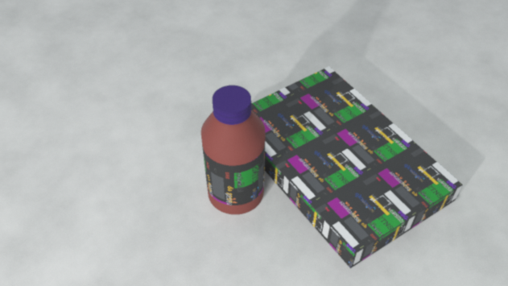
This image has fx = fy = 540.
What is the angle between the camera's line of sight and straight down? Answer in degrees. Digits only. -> 41
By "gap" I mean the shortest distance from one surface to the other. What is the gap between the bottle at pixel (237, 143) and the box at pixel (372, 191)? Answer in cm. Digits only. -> 1.0
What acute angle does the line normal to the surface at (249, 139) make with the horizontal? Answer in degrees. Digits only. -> 29
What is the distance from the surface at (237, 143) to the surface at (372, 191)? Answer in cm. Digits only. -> 13.4
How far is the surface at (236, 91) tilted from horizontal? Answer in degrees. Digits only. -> 0
